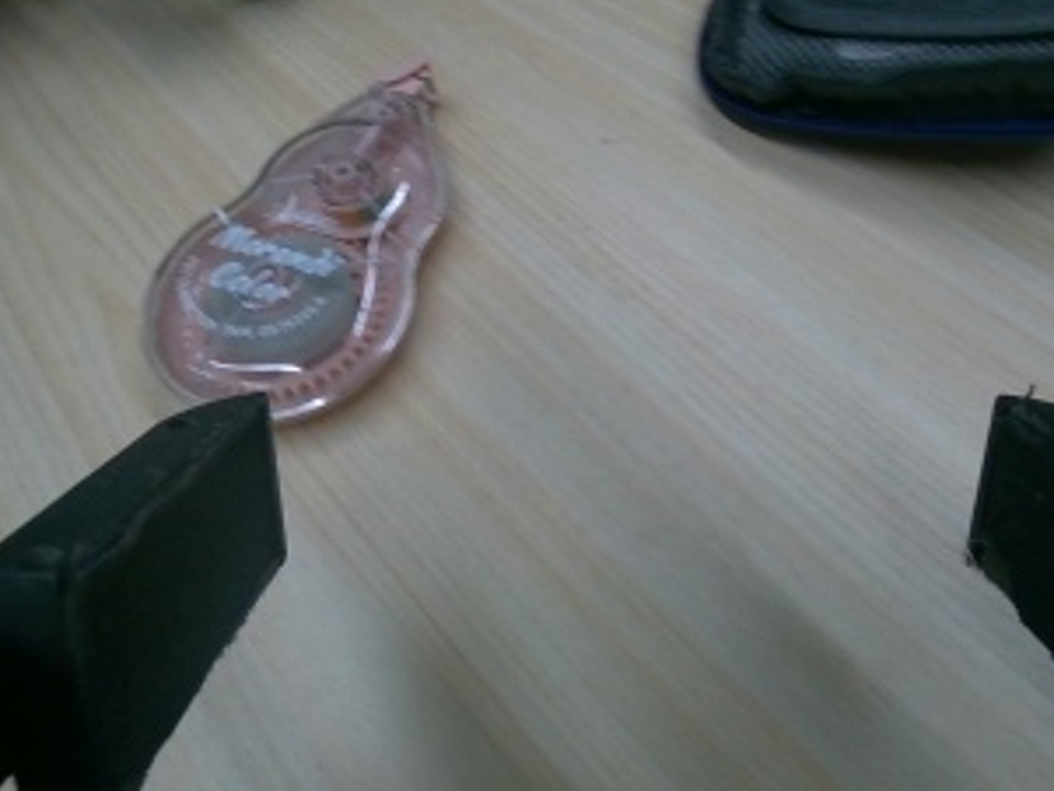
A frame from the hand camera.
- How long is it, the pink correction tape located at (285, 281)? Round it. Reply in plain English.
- From one end to the other, the pink correction tape located at (285, 281) is roughly 7 centimetres.
